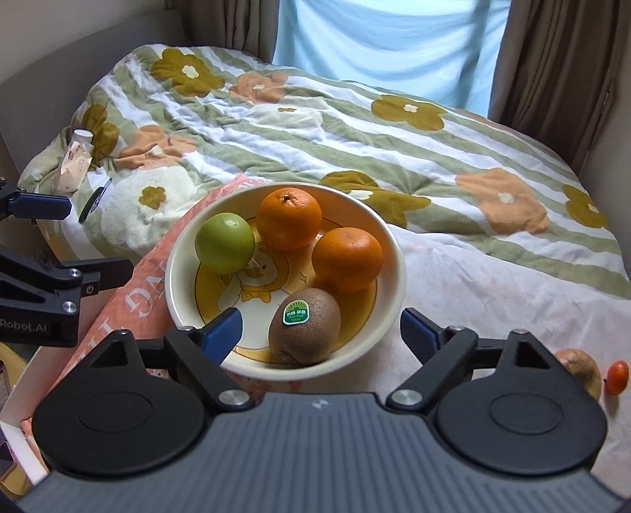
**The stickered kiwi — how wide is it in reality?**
Best guess: 0.046 m.

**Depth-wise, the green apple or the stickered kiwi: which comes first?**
The closer one is the stickered kiwi.

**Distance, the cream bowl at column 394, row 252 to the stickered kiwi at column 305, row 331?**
Close to 0.106 m.

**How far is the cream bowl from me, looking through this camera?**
Depth: 0.246 m.

